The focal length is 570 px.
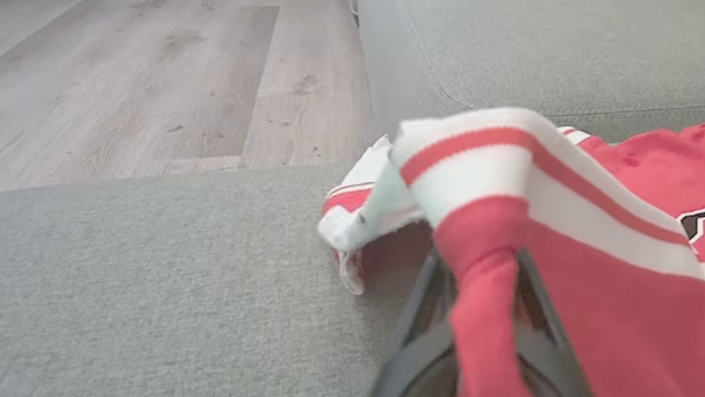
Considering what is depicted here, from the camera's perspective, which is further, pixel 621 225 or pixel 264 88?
pixel 264 88

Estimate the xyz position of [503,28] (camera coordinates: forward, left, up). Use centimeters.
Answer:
(61.2, -16.5, 18.9)

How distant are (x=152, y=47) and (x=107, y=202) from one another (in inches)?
63.07

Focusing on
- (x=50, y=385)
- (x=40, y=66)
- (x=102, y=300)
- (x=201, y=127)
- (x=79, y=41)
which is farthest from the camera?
(x=79, y=41)

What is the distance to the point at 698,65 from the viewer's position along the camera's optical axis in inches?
20.21

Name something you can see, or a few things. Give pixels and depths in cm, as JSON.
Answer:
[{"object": "red cloth", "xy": [486, 319], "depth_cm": 7.3}]

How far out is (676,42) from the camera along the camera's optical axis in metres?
0.547

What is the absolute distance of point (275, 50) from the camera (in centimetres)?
174.3

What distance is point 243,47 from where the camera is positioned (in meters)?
1.788

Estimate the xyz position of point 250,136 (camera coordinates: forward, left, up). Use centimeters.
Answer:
(125.1, 20.4, 12.8)

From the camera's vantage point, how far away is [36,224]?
314mm

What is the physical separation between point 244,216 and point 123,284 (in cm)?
6.4

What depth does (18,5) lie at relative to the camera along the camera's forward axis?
2.294m

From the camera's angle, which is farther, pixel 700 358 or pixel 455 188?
pixel 700 358

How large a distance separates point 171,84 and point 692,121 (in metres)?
1.308

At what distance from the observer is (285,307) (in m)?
0.225

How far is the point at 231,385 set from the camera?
19.4 centimetres

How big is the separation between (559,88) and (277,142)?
0.801m
